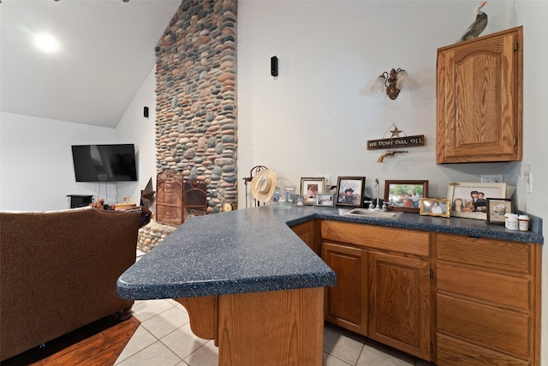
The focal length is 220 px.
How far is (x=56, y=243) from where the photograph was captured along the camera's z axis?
1583 millimetres

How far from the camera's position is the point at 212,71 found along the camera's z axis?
11.1 feet

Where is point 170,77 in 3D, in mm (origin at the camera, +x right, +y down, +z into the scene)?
(-1929, -1969, 4133)

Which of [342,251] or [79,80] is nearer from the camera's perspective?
[342,251]

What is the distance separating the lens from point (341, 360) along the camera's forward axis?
1549 millimetres

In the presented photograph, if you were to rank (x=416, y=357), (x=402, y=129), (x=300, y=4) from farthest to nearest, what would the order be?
(x=300, y=4), (x=402, y=129), (x=416, y=357)

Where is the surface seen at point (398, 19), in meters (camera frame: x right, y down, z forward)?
(1.13, -1.49, 2.01)

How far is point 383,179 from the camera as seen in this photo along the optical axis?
2102 mm

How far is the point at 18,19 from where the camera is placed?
336 cm

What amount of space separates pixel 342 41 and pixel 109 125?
19.6 ft

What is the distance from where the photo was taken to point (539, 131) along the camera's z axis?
44.5 inches

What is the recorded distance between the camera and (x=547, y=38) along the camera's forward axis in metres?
1.02

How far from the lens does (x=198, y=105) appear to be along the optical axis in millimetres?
3623

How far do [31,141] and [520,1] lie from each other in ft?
24.4

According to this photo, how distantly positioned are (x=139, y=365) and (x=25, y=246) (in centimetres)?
111

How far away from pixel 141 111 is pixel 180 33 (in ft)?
6.58

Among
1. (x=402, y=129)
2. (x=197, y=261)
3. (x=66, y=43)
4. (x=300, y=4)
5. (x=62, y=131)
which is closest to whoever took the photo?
(x=197, y=261)

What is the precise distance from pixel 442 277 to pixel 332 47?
2311mm

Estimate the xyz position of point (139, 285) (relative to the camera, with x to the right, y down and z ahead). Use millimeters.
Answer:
(-341, 260, 563)

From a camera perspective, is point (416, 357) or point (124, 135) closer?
point (416, 357)

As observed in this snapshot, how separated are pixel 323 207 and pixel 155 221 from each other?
3.41 metres

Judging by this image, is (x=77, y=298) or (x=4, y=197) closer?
(x=77, y=298)

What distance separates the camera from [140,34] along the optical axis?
4148 mm
